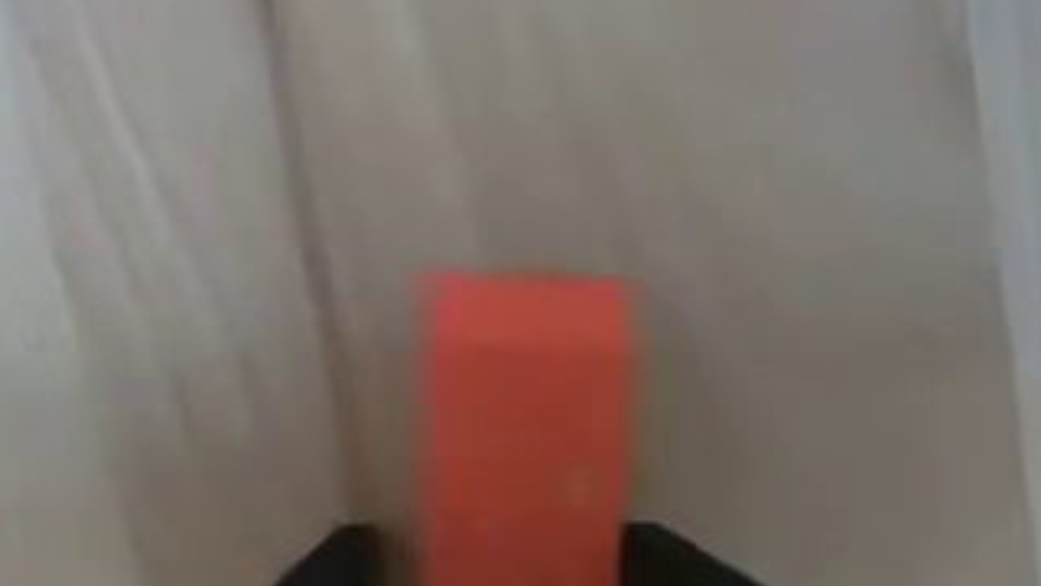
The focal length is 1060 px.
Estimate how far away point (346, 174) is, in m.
0.10
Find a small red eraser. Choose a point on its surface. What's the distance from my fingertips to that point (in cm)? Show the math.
Where the fingertips would meet: at (490, 559), depth: about 11.0 cm
Small red eraser: at (525, 480), depth: about 9.4 cm
Ahead = object depth - fingertip depth = 9.4 - 11.0 = -1.6 cm
Right of the fingertips: about 0.2 cm
Down from the fingertips: about -1.0 cm
Total distance = sqrt(ahead^2 + right^2 + down^2) = sqrt((-1.6)^2 + 0.2^2 + (-1.0)^2) = 1.9 cm
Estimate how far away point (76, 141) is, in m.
0.09
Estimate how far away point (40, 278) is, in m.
0.10
